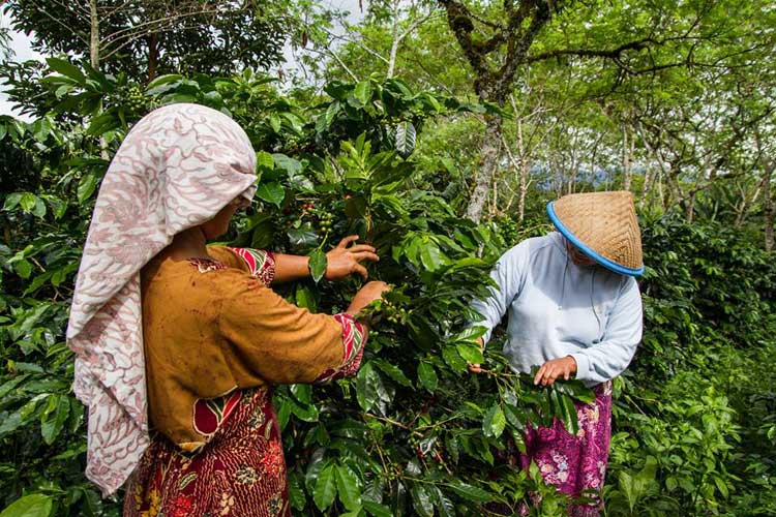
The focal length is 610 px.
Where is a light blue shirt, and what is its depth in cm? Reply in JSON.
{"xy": [564, 310], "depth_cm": 193.5}
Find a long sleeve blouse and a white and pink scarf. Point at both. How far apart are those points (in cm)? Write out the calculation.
Long sleeve blouse: at (230, 339), depth ≈ 117.4 cm
White and pink scarf: at (126, 241), depth ≈ 112.2 cm
Offset in the image plane ≈ 25.9 cm
Depth offset = 117.4 - 112.2 = 5.2 cm
Distance = √(offset in the image plane² + depth offset²) = √(25.9² + 5.2²) = 26.4 cm
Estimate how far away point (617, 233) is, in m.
1.82
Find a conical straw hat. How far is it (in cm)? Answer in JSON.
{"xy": [601, 229], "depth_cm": 181.8}
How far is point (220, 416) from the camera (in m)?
1.25
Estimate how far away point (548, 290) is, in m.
1.95
